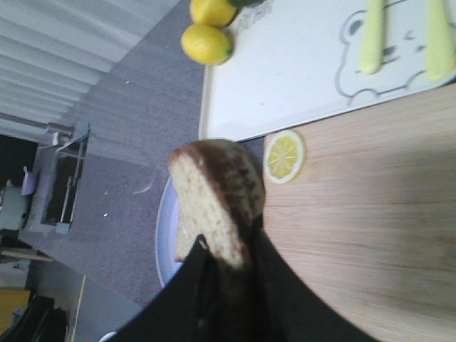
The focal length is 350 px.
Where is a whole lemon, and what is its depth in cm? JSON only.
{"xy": [206, 44], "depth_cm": 51.8}
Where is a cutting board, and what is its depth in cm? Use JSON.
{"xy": [363, 224], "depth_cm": 28.6}
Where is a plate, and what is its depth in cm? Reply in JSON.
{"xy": [168, 209], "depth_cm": 55.8}
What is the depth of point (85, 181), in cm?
105.0
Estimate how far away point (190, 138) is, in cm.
58.8
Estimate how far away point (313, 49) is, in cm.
39.9
